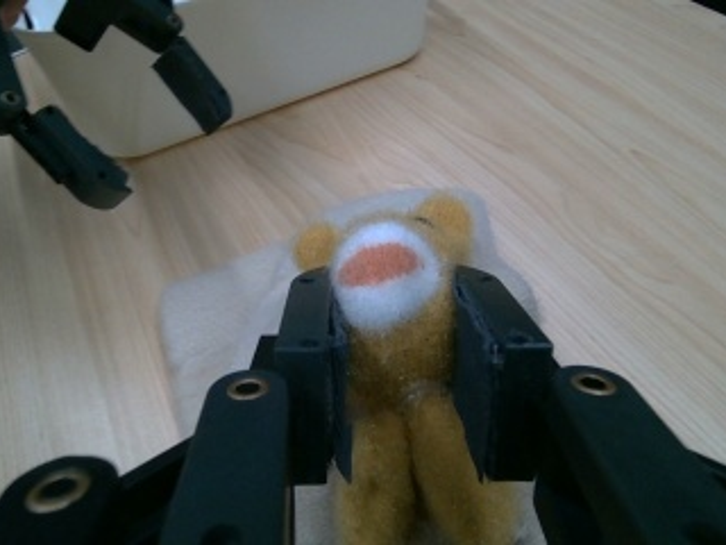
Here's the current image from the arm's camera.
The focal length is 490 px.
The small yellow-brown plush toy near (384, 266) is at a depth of 8.8 centimeters.
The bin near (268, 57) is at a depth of 32.2 centimeters.
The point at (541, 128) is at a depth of 33.1 centimeters.
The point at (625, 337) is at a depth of 23.9 centimeters.
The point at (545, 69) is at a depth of 37.3 centimeters.
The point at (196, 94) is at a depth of 23.7 centimeters.
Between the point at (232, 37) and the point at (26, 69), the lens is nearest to the point at (232, 37).
